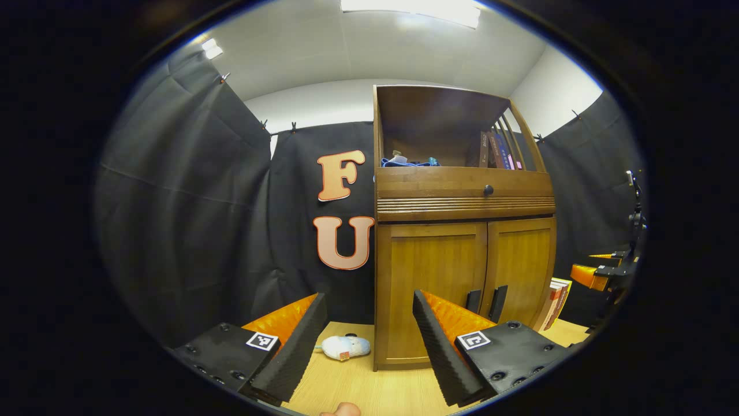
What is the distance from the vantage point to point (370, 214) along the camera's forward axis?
3.089ft

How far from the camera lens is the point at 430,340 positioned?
0.268 feet

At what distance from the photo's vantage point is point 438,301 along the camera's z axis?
0.119 m

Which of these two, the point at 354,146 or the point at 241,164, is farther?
the point at 354,146

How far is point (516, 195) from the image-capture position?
0.383 meters

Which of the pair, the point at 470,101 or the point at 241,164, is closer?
the point at 470,101

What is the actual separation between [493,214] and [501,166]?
14.74 inches

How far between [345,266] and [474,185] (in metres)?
0.763

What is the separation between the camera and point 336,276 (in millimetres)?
932

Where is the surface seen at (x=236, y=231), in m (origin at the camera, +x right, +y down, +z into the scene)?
(-0.575, 0.104, 0.651)

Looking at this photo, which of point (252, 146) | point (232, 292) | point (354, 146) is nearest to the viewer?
point (232, 292)

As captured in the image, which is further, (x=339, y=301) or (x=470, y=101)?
(x=339, y=301)

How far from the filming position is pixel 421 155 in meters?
0.862

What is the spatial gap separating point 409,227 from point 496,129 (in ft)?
2.509

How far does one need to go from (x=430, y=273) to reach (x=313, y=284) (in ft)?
2.554

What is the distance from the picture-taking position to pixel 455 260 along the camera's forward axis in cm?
39.4

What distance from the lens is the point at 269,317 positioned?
9.0 centimetres

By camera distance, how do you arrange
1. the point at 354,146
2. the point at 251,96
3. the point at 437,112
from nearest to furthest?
1. the point at 437,112
2. the point at 354,146
3. the point at 251,96

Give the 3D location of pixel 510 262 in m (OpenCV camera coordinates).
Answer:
(0.379, 0.155, 0.369)

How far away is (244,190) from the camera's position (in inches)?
29.18

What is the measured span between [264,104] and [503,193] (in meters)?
2.913

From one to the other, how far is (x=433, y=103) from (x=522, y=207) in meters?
0.587

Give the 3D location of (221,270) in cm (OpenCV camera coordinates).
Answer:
(-56.8, 26.0, 51.0)
